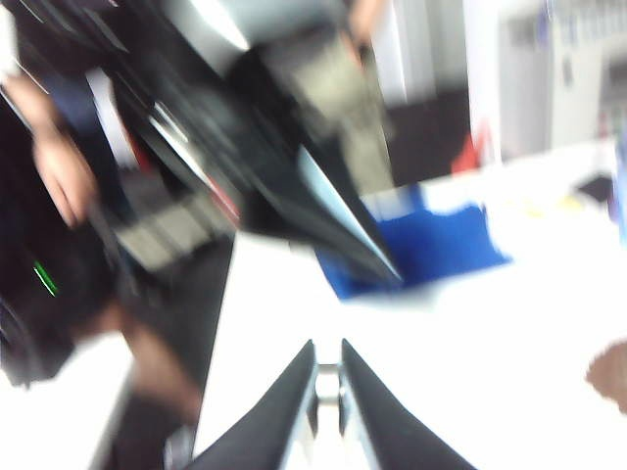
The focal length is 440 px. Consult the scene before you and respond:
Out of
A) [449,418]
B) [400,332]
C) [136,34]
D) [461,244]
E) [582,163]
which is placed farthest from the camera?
[582,163]

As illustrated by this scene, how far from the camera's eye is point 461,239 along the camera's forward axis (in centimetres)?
50.1

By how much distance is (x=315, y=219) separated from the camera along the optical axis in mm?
197

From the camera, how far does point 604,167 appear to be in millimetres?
571

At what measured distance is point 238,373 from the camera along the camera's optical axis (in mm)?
443

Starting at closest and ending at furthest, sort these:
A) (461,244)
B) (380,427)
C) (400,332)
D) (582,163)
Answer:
(380,427) → (400,332) → (461,244) → (582,163)

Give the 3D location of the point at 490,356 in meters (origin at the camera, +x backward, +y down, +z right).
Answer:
(-0.380, 0.105, 0.145)

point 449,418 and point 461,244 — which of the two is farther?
point 461,244

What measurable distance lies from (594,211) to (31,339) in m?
0.59

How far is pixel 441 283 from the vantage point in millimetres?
472

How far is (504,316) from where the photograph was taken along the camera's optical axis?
16.38 inches

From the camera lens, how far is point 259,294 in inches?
21.39

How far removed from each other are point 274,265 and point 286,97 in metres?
0.41

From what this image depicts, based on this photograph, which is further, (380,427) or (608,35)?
(608,35)

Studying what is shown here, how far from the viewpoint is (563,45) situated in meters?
1.57

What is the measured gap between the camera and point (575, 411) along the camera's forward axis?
1.065 ft

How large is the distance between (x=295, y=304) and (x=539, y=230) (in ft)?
0.89

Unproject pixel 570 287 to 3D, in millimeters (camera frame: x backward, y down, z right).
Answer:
(-431, 52, 242)

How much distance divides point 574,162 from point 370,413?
0.64 meters

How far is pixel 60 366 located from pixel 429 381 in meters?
0.37

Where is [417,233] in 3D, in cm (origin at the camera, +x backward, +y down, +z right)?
(-51.8, 0.0, 11.5)

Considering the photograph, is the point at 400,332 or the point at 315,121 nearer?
the point at 315,121
